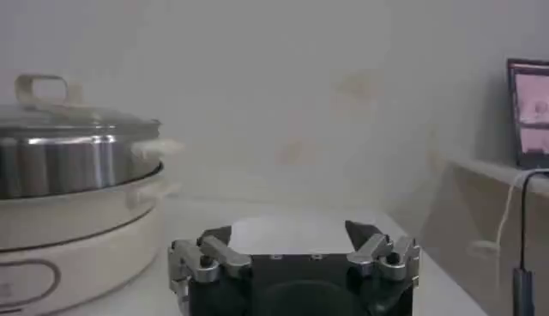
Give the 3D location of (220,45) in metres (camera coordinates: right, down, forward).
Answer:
(-0.135, -0.281, 0.675)

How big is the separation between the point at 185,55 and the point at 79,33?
271 mm

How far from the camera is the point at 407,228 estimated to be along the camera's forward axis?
75.6 centimetres

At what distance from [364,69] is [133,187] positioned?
1.887 feet

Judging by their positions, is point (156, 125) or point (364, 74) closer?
point (156, 125)

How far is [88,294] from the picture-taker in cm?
34.6

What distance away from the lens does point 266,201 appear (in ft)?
2.44

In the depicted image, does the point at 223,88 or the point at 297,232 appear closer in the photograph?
the point at 297,232

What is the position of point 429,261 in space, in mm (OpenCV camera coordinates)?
(286, 185, 518)

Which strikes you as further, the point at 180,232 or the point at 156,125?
the point at 180,232

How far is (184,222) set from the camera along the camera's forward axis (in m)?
0.60

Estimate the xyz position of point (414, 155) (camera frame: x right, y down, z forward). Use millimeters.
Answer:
(359, -16, 723)

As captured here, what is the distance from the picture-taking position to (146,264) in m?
0.42

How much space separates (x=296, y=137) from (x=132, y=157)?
431mm

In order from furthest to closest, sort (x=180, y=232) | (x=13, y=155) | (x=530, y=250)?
(x=530, y=250)
(x=180, y=232)
(x=13, y=155)

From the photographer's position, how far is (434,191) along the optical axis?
740mm

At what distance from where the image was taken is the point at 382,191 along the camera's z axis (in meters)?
0.74

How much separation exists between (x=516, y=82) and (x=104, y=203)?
2.839 feet

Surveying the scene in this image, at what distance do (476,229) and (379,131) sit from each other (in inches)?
15.46

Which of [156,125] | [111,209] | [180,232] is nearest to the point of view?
[111,209]

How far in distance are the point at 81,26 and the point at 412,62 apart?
0.82 m

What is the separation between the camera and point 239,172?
0.73m

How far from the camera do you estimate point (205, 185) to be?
0.74m
